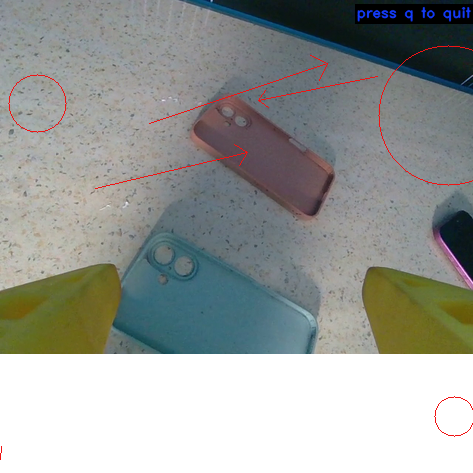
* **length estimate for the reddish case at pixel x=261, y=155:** 15.3cm
